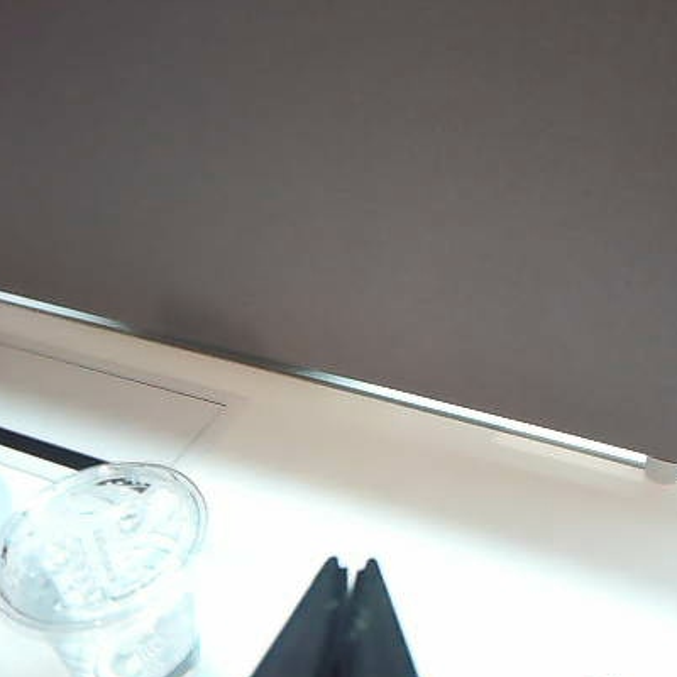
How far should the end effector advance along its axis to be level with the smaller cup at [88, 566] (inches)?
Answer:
6.5 inches
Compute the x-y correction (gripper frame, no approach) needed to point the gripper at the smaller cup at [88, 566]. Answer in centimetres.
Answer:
14.6 centimetres to the left, then 20.3 centimetres down
